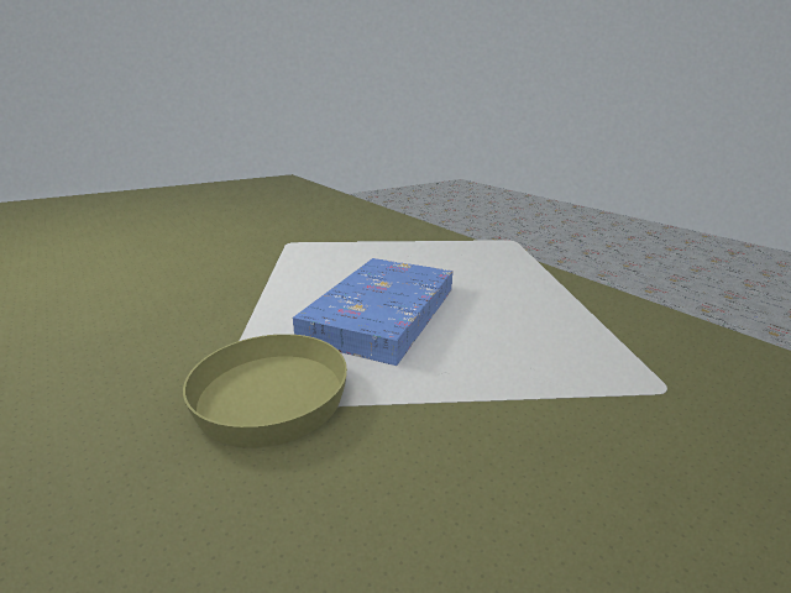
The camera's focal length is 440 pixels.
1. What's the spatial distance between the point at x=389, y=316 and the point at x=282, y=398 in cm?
14
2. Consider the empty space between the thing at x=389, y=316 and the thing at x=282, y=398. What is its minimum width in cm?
2
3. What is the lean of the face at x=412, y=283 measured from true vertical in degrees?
90
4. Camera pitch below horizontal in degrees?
25
